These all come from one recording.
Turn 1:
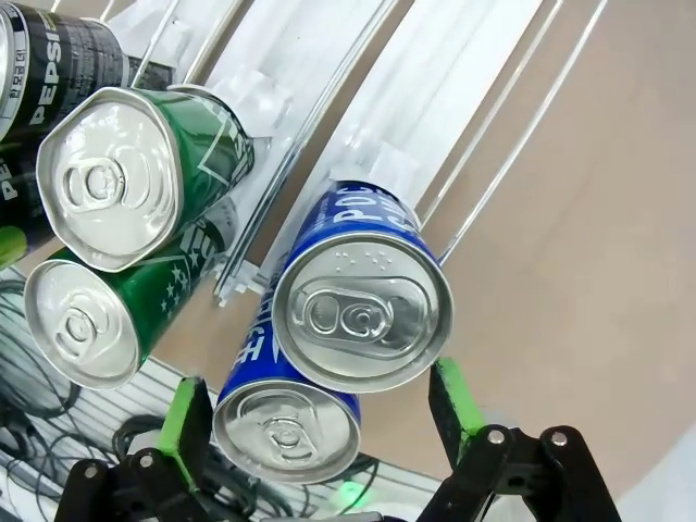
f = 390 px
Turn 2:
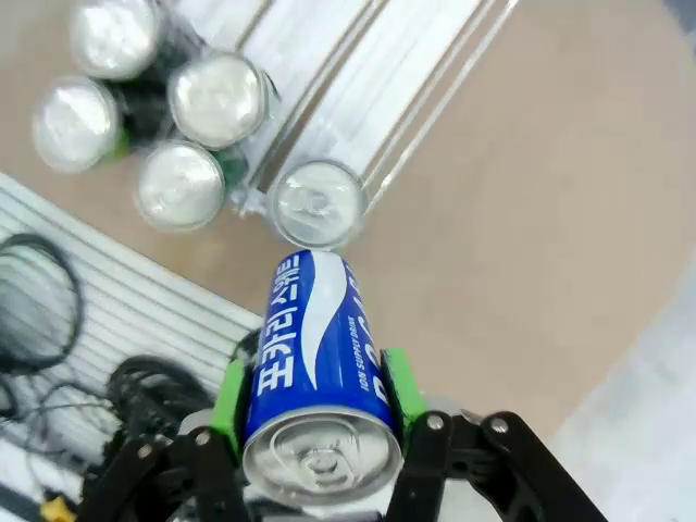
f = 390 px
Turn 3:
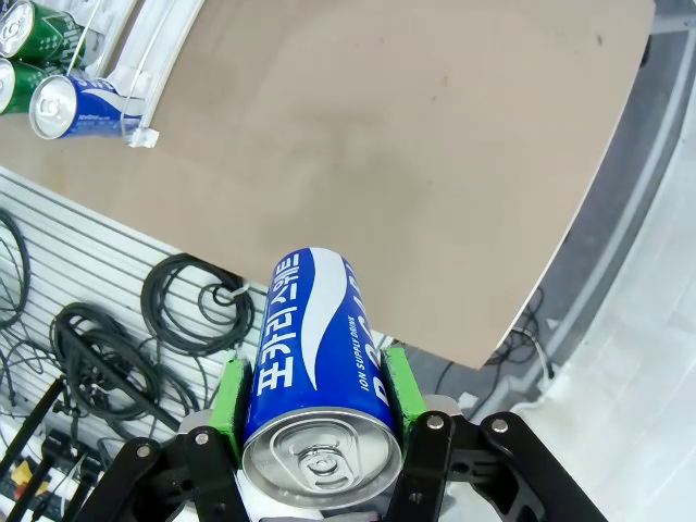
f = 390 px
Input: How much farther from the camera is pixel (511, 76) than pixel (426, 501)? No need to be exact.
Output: 12 inches
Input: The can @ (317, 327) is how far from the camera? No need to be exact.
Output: 5 inches
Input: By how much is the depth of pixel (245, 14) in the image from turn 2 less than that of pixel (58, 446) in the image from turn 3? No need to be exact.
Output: 14 inches
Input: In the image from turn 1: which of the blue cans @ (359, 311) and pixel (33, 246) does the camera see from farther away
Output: Pixel (33, 246)
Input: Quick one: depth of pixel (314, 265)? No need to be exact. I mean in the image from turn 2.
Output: 7 inches
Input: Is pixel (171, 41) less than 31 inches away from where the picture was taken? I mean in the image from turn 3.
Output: Yes
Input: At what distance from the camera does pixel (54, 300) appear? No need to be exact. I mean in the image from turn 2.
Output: 20 inches
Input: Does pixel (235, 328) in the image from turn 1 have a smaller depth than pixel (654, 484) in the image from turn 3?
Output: Yes
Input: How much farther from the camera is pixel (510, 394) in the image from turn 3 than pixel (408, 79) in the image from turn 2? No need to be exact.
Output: 52 inches
